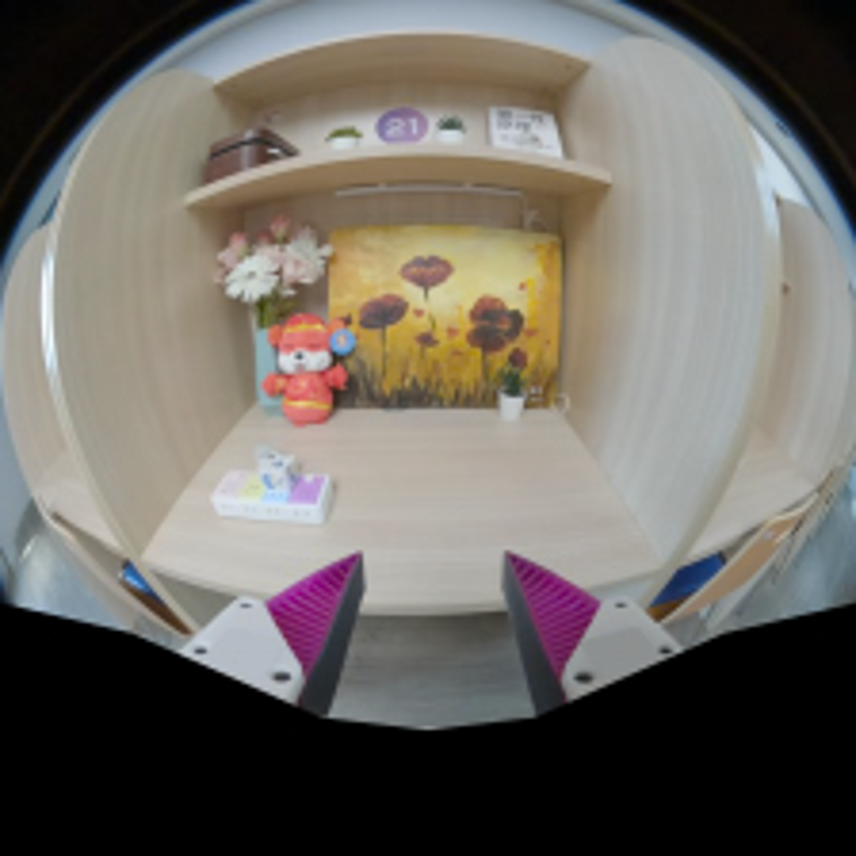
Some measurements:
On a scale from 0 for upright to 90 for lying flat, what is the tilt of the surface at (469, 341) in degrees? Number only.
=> 10
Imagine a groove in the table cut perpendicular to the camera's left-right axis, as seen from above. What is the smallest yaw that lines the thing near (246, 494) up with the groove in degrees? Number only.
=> 89
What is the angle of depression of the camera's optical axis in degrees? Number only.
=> 30
